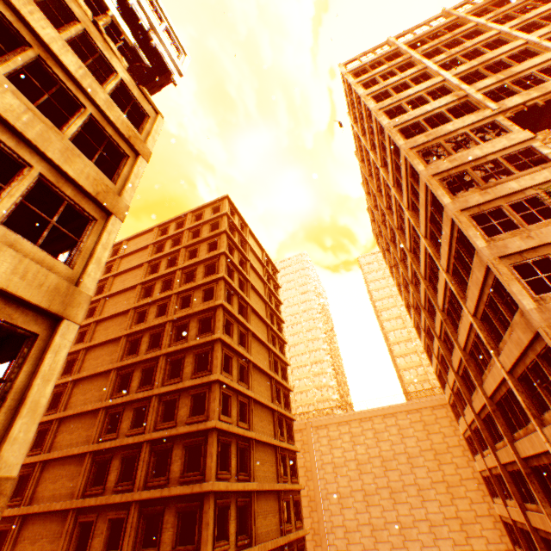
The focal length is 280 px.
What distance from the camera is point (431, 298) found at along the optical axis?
68.7ft

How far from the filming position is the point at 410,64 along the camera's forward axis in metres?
23.7

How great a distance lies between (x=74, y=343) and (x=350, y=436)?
146 ft

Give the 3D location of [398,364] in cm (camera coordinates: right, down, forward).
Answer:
(2677, 1945, 6012)

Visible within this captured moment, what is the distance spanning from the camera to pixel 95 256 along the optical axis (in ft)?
19.8

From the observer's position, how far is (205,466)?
16.1 meters

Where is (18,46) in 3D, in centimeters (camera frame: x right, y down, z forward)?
(-634, -564, 680)

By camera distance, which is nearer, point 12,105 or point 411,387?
point 12,105

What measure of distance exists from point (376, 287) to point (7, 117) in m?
74.7

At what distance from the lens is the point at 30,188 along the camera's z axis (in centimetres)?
532

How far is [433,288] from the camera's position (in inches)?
827

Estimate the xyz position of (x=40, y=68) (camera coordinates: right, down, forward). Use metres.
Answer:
(-6.11, -5.37, 7.15)

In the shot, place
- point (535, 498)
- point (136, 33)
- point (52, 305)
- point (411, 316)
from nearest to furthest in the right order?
point (52, 305) < point (136, 33) < point (535, 498) < point (411, 316)

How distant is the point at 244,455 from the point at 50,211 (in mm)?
19463

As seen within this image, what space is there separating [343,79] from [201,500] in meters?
37.2

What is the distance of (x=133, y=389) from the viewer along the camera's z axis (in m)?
21.5

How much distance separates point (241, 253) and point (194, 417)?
1759cm

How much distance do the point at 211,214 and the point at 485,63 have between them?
26291 mm

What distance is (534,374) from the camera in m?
10.9

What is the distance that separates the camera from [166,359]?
2181cm

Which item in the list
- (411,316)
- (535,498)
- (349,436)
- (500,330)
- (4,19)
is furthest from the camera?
(349,436)

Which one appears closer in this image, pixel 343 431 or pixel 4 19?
pixel 4 19

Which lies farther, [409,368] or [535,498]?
[409,368]
